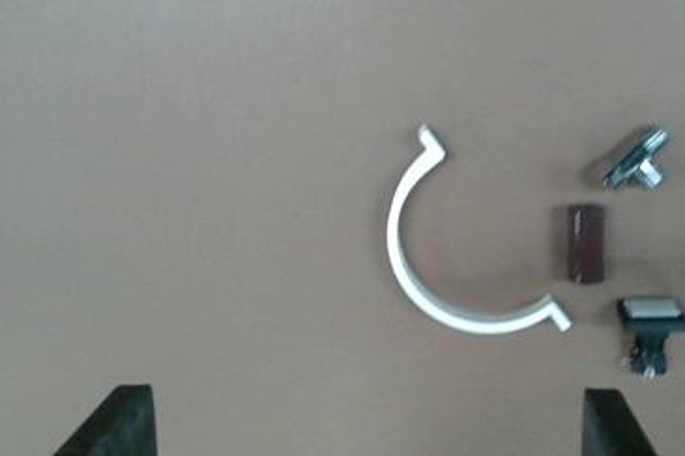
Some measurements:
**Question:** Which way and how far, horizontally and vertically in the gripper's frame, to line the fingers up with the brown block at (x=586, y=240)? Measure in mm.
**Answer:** Right by 146 mm, then down by 40 mm.

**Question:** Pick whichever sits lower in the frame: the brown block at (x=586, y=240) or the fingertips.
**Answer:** The fingertips.

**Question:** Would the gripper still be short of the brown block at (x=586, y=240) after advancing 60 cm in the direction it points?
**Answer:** No.

